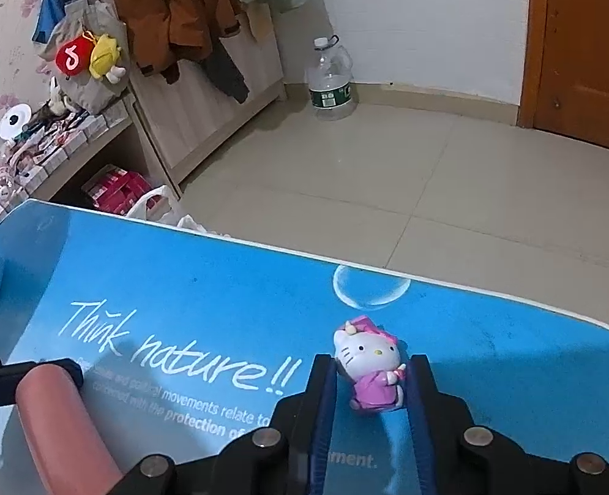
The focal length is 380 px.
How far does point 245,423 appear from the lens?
13.2cm

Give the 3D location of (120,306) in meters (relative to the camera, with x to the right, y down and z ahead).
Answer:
(-0.105, 0.031, 0.193)

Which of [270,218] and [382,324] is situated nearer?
[382,324]

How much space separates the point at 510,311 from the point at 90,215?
302mm

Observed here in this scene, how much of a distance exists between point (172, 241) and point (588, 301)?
0.851 m

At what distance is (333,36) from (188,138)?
2.073 ft

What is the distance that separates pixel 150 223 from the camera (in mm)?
239

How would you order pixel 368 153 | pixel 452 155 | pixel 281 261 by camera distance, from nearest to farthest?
1. pixel 281 261
2. pixel 452 155
3. pixel 368 153

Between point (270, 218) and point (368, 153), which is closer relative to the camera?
point (270, 218)

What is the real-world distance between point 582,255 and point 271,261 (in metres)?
0.896

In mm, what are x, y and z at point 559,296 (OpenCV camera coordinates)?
(568, 106, 697)

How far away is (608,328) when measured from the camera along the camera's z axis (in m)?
0.117

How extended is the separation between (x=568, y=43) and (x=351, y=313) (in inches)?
48.70

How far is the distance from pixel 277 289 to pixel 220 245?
0.051m

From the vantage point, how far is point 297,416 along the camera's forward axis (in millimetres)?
90

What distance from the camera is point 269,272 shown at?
0.183m

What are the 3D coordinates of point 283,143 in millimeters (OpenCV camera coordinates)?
(-86, -389, 1376)

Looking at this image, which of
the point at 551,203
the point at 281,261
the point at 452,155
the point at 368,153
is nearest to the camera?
the point at 281,261

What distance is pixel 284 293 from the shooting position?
0.566ft

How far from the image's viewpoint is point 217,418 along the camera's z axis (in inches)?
5.36

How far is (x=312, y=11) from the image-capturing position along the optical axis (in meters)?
1.263

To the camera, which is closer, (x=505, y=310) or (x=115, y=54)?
(x=505, y=310)

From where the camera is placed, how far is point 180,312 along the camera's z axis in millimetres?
179
